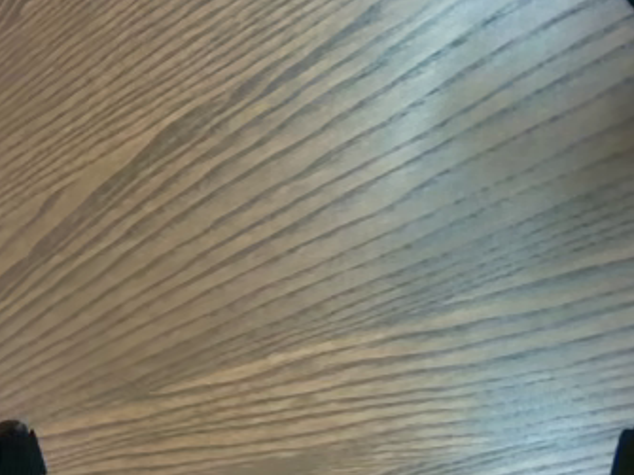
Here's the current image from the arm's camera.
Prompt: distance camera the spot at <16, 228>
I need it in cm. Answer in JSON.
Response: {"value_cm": 34.0}

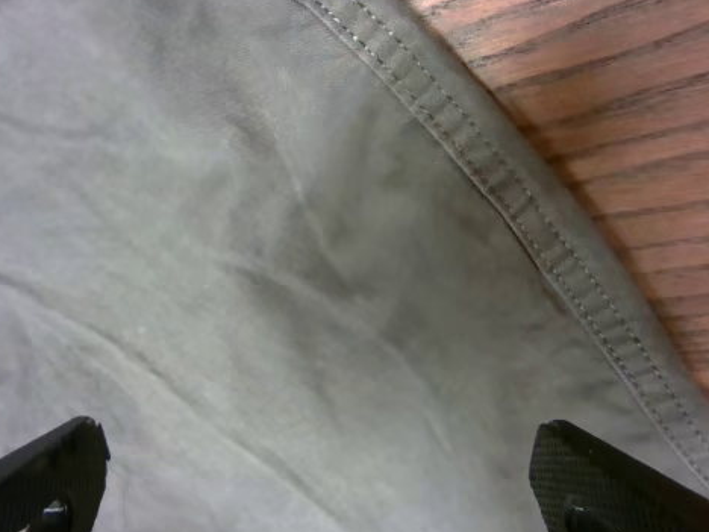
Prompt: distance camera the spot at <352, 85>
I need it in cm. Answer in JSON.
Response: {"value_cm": 14.0}

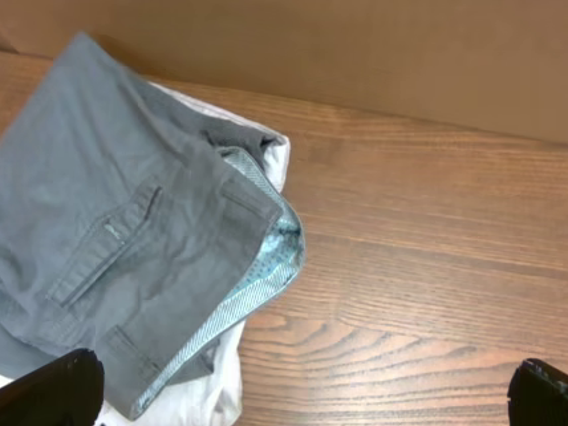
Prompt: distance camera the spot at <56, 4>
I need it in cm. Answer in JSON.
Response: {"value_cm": 43.4}

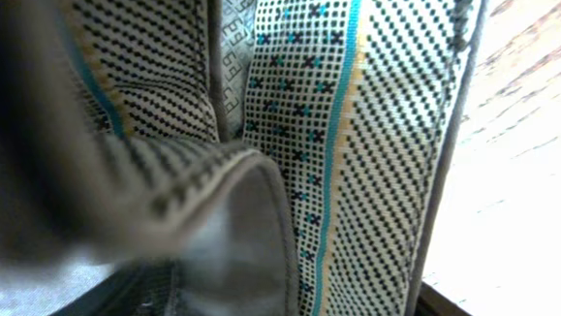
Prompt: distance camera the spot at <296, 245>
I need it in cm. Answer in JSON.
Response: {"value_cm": 9.3}

